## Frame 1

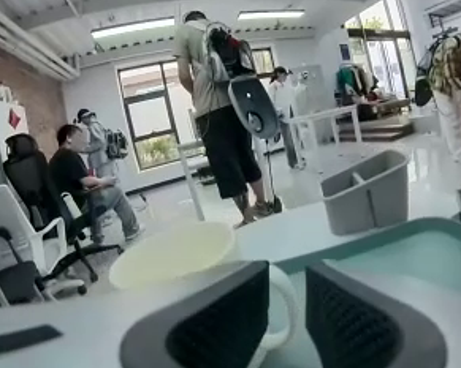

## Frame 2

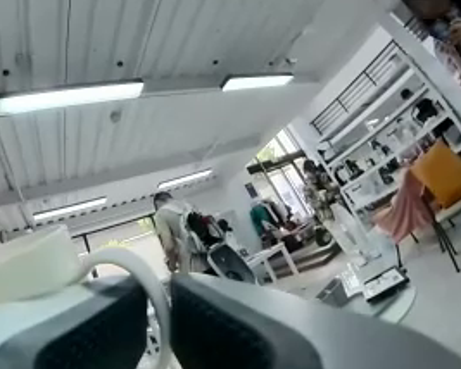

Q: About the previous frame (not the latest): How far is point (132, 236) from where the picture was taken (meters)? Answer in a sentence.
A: Judging by eye, point (132, 236) is 2.66 m from the camera.
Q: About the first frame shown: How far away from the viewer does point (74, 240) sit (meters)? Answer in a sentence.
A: Point (74, 240) appears at a camera distance of 1.88 m.
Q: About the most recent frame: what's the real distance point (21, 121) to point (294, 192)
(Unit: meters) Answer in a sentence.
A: Point (21, 121) and point (294, 192) are 6.47 m apart.
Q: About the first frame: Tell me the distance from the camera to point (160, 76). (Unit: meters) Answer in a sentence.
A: The distance between the lens and point (160, 76) is 4.65 m.
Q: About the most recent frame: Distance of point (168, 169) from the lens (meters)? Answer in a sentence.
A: The photo places point (168, 169) at a depth of 4.50 m.
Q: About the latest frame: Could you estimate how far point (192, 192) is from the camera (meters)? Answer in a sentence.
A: Point (192, 192) has a depth from the camera of 6.21 m.
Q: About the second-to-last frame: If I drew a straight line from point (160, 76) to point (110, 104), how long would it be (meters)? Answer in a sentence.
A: The Euclidean distance from point (160, 76) to point (110, 104) measures 1.18 m.
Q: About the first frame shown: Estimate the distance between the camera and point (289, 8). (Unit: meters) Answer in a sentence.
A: The distance from the camera to point (289, 8) is 3.55 m.
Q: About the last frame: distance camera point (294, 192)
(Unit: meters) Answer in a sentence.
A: The camera is separated from point (294, 192) by 7.19 m.
